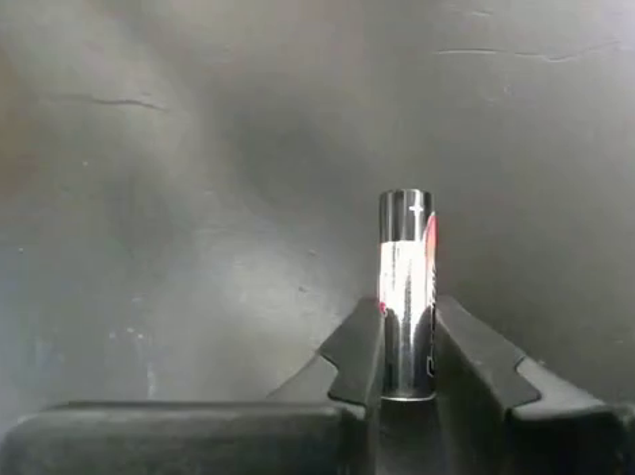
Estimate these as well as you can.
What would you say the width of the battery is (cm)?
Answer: I'd say 1.3 cm.
